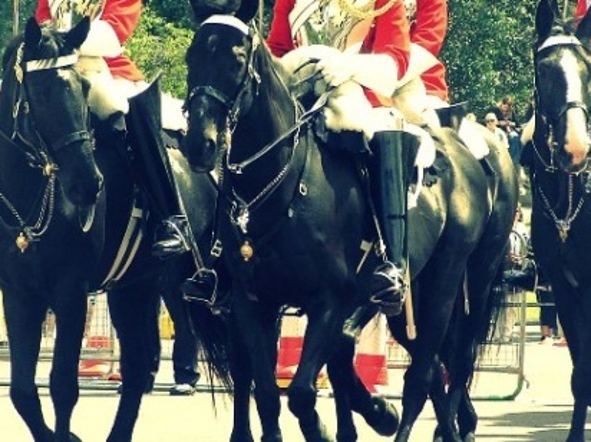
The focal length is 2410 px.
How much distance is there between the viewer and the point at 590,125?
13.0 metres

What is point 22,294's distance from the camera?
1249 centimetres

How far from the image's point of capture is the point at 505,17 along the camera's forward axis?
43459mm

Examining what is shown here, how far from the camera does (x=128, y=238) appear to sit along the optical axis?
1307 cm

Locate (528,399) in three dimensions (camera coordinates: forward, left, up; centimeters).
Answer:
(1949, -189, -145)

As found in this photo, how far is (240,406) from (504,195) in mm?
2281

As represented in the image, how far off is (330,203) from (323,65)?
0.87 metres

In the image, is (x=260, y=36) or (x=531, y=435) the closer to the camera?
(x=260, y=36)

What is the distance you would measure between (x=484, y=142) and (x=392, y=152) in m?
1.81

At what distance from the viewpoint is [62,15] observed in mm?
13815

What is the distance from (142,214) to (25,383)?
1.40m

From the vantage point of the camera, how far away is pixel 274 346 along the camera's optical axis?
39.1 feet

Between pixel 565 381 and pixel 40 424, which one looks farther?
pixel 565 381

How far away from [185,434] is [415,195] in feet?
12.5

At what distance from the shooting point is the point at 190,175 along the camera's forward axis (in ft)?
44.7

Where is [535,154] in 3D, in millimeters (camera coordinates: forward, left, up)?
(13518, -1349, 375)

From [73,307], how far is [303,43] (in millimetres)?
2076

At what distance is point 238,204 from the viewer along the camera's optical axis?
38.3 feet

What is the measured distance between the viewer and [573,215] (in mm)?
13309

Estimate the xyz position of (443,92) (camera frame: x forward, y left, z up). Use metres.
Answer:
(14.42, -0.89, 0.77)

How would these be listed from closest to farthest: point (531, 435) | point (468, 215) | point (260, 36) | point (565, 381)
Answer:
point (260, 36)
point (468, 215)
point (531, 435)
point (565, 381)

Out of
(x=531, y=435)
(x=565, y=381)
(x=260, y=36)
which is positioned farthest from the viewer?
(x=565, y=381)

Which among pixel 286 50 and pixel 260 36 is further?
pixel 286 50
